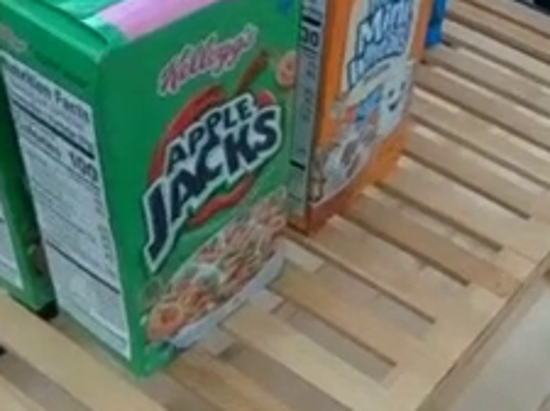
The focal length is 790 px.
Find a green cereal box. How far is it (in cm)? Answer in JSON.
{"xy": [150, 25], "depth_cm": 18.2}
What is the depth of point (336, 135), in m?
0.290
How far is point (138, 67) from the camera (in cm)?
18.5
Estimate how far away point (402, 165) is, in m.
0.362
